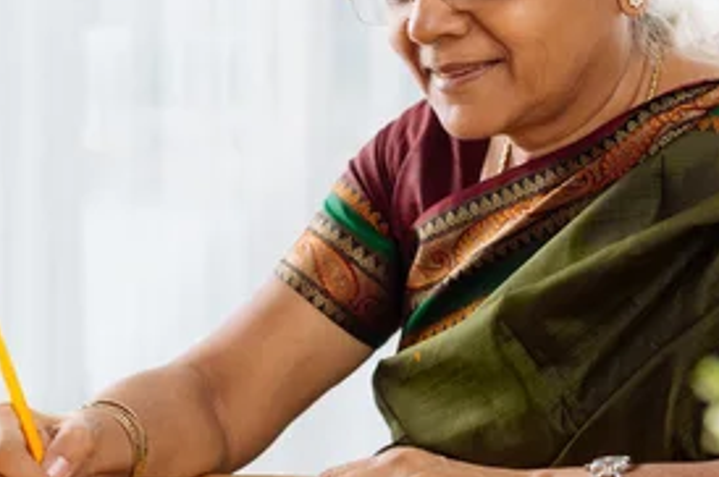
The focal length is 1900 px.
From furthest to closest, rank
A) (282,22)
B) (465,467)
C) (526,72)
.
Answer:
(282,22) → (526,72) → (465,467)

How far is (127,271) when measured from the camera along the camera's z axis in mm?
3813

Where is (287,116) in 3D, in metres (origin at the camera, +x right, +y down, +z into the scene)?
(-0.14, -0.24, 3.68)

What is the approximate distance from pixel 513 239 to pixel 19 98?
82.1 inches

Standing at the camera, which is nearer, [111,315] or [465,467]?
[465,467]

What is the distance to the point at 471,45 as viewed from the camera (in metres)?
1.86

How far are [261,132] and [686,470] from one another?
2.25m

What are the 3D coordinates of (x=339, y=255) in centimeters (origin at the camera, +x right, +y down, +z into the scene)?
(-2, 2, 209)

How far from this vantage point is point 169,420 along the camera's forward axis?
183 centimetres

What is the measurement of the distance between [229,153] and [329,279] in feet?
5.48

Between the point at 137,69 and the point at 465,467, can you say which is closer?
the point at 465,467

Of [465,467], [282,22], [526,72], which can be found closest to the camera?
[465,467]

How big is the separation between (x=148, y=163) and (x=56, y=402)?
1.69 ft

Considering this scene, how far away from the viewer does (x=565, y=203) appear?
190 centimetres

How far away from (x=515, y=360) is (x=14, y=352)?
2.22 metres

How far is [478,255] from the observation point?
192 centimetres

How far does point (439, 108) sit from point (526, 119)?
3.5 inches

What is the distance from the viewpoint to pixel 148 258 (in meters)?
3.80

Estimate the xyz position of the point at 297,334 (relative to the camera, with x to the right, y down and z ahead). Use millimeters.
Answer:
(-66, 103, 2046)

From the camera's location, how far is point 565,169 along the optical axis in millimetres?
1924

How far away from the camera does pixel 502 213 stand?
1960 mm

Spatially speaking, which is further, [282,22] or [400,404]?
[282,22]

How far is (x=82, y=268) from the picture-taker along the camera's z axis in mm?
3815
